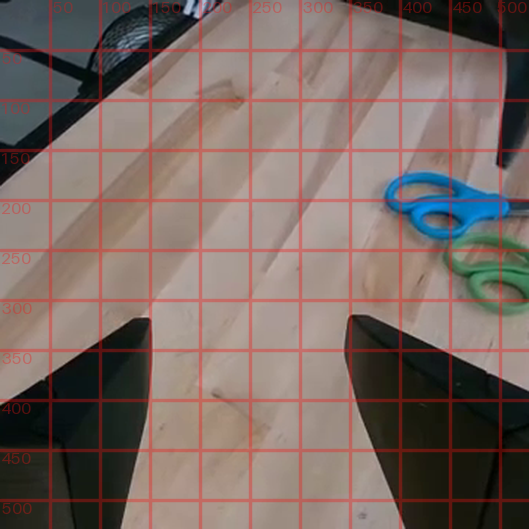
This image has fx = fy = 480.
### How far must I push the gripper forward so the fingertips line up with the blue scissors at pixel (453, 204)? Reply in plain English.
21.0 centimetres forward.

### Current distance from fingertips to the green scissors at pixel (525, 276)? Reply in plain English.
I'd put it at 24.2 centimetres.

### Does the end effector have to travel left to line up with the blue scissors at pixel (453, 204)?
No.

